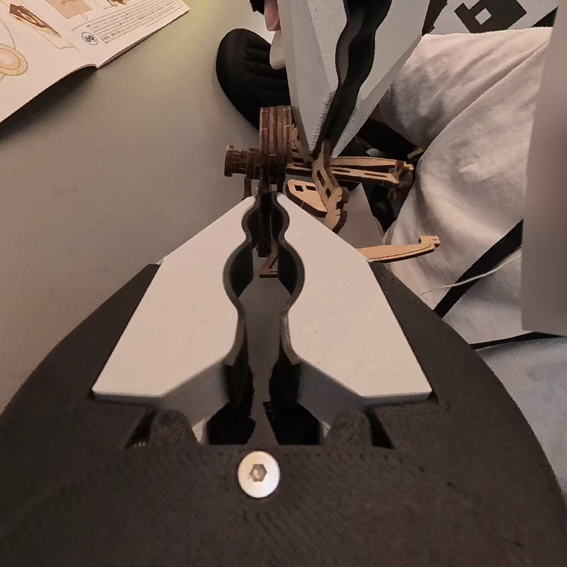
Q: Does the surface at (57, 161) lie farther from the camera than the surface at (403, 286)?
A: Yes.
Q: closer to camera: the surface at (243, 493) or the surface at (446, 308)?
A: The surface at (243, 493).
Q: depth from camera for the surface at (83, 272)
A: Approximately 13.8 cm.
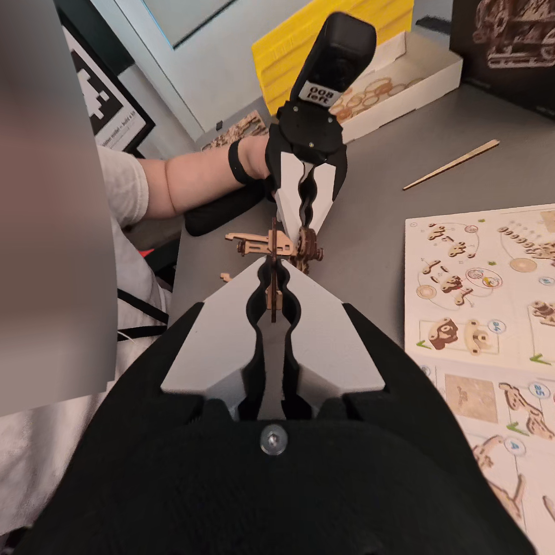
Q: Does the surface at (305, 184) lie farther from the camera than the surface at (540, 518)?
A: Yes.
Q: closer to camera: the surface at (197, 228) or the surface at (500, 6)?
A: The surface at (500, 6).
Q: depth from camera for the surface at (151, 259)
A: Approximately 67.4 cm.
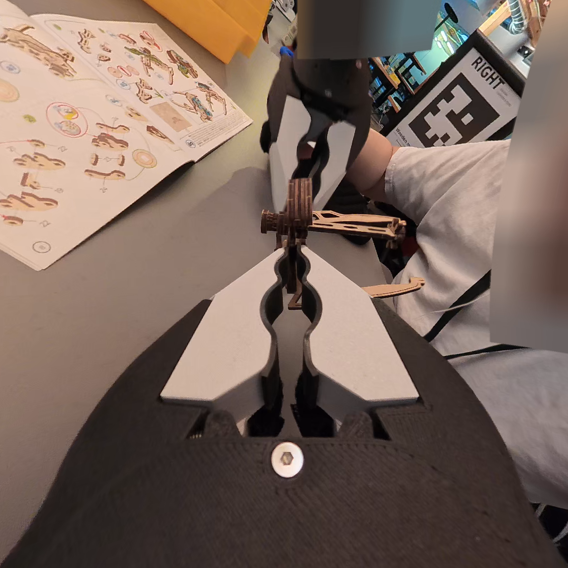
Q: Does the surface at (556, 459) lie farther from the camera than the surface at (167, 240)?
A: Yes.
Q: closer to camera: the surface at (408, 239) or the surface at (10, 154)?
A: The surface at (10, 154).
Q: depth from camera for the surface at (133, 233)
A: Approximately 17.2 cm.
